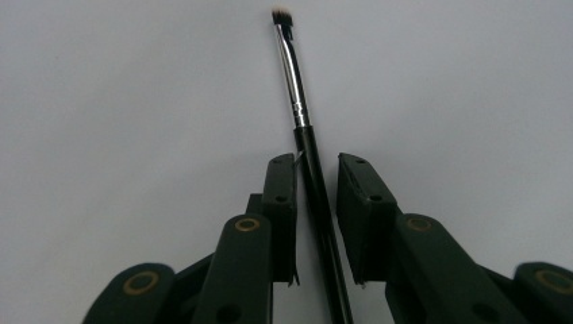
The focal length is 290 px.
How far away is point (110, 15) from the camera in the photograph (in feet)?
0.388

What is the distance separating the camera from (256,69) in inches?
4.58

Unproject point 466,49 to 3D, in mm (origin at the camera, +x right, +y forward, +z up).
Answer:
(73, 118, 46)

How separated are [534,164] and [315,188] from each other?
9.1 centimetres

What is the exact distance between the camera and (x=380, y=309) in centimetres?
10.8

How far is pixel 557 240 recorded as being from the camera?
111 mm

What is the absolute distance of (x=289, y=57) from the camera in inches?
4.53

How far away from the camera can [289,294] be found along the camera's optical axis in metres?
0.109

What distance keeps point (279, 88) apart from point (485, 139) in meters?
0.084

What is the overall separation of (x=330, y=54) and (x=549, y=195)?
0.101 meters

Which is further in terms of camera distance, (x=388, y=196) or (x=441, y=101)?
(x=441, y=101)

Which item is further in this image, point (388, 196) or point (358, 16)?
point (358, 16)

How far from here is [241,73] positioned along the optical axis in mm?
116

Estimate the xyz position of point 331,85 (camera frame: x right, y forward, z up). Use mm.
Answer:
(18, 116, 30)

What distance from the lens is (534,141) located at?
0.114 metres

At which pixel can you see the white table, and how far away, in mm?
(102,101), 115 mm

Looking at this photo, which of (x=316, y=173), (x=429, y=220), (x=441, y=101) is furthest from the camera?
(x=441, y=101)

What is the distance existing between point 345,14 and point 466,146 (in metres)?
0.072
